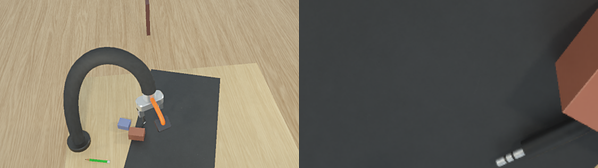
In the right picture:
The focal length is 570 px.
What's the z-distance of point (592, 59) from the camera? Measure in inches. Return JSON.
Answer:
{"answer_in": 7.5}
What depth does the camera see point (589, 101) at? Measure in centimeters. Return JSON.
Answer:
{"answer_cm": 18.9}
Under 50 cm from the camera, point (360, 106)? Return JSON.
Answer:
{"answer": true}
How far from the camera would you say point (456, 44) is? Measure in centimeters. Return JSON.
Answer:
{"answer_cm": 22.3}
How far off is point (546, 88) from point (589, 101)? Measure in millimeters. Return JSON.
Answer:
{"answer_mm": 41}
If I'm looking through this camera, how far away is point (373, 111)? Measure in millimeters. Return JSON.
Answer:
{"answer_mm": 243}
